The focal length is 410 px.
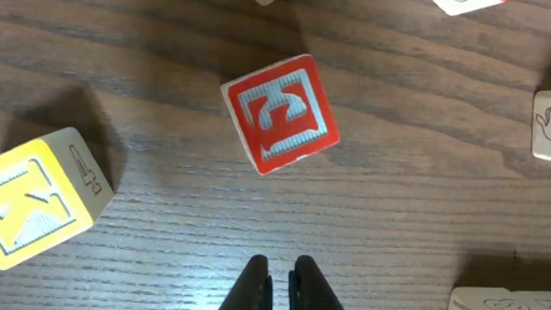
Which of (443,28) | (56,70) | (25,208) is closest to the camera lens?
(25,208)

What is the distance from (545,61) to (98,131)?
0.611 feet

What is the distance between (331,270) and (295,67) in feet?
0.298

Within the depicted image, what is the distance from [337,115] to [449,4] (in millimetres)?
61

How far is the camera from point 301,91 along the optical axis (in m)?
0.125

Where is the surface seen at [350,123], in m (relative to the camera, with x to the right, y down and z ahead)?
(0.030, -0.013, 0.161)

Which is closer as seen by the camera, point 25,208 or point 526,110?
point 25,208

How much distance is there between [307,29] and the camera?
0.498 feet

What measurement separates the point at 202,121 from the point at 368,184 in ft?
0.237

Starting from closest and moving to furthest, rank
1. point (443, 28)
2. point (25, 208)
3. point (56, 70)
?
1. point (25, 208)
2. point (56, 70)
3. point (443, 28)

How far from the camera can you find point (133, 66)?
143 millimetres

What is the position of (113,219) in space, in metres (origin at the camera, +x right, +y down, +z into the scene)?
(-0.060, 0.024, 0.151)

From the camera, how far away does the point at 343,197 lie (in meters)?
0.167

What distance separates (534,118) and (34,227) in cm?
19.6

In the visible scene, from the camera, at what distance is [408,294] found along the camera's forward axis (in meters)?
0.180

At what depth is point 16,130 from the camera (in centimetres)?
14.0

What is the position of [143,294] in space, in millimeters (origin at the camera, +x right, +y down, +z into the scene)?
(-51, 54, 159)

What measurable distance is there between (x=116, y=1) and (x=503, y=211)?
18.2cm

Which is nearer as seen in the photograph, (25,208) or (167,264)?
(25,208)

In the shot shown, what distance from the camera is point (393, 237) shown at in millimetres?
174

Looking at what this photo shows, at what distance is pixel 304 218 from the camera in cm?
16.5

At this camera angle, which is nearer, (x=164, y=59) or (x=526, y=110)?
(x=164, y=59)

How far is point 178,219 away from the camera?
6.14 inches
